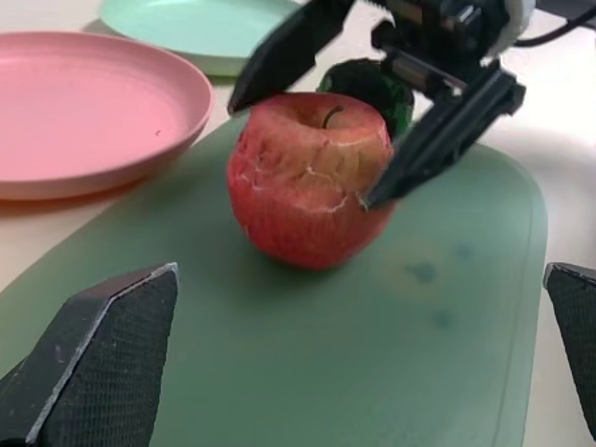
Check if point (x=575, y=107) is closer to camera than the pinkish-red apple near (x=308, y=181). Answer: no
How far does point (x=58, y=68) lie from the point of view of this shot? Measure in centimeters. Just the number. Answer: 37.2
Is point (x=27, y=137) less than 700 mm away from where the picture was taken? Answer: yes
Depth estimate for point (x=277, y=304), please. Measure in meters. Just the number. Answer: 0.231
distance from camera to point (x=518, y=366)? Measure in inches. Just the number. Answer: 8.4
